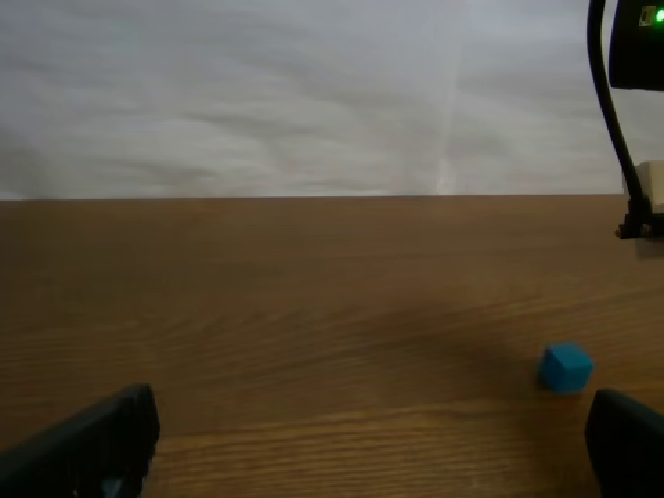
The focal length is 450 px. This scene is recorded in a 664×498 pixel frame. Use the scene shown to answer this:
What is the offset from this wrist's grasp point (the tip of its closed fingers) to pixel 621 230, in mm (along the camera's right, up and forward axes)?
(158, 47, 147)

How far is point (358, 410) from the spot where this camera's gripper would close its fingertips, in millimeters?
237

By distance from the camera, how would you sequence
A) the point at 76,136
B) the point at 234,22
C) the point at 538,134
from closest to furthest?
1. the point at 234,22
2. the point at 76,136
3. the point at 538,134

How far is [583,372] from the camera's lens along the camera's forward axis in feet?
1.078

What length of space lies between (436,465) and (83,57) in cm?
53.8

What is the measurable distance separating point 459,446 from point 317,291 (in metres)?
0.202

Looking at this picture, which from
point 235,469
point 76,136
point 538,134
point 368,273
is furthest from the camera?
point 538,134

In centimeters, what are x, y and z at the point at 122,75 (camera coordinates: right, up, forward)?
(-23.7, 19.7, 52.7)

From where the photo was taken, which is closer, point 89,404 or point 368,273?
point 89,404

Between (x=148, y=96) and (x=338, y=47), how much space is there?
23.2 centimetres

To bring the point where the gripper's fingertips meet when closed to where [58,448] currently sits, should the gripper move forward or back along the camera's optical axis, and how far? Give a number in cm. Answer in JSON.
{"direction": "back", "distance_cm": 2.2}

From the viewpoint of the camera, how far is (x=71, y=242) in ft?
1.658

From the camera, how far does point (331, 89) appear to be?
1.870 ft

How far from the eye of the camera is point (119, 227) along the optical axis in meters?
0.541

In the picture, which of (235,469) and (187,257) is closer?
(235,469)

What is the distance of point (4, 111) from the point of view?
0.531 m

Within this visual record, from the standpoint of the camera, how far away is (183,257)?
1.605ft

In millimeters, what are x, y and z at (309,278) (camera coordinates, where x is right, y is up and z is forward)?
(-22, -31, 463)

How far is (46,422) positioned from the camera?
1.004 feet

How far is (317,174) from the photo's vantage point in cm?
62.5

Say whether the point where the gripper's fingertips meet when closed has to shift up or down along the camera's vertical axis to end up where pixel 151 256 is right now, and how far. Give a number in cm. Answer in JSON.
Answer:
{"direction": "up", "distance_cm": 2.8}

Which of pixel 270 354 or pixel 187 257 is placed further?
pixel 187 257

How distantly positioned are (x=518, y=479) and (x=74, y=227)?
51.8cm

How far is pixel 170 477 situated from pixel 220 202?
0.395 m

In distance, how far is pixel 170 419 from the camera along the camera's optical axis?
30.9cm

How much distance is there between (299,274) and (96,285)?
19.1 cm

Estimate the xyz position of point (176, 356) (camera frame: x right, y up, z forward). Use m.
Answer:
(-0.121, -0.084, 0.362)
